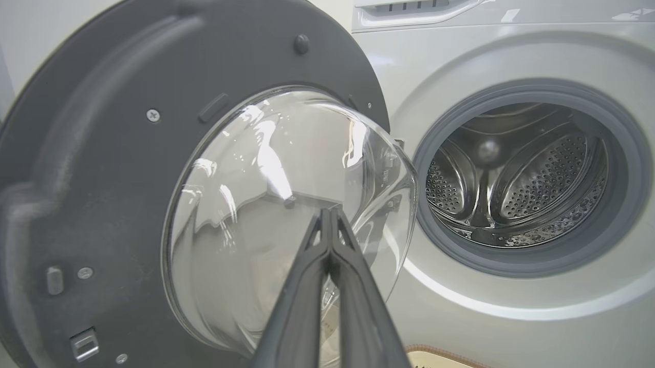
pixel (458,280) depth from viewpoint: 490 mm
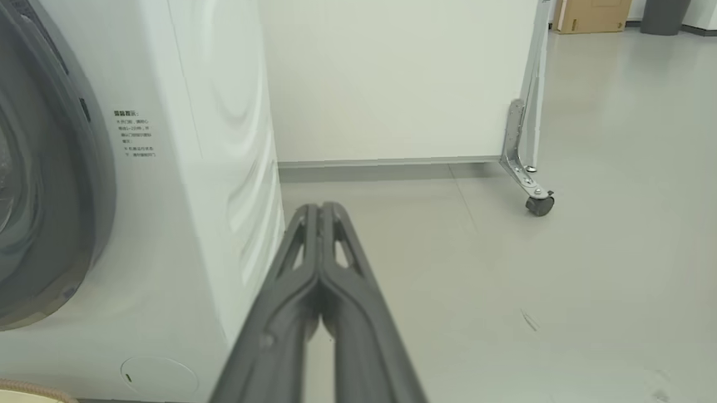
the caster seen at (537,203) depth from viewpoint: 1019 mm
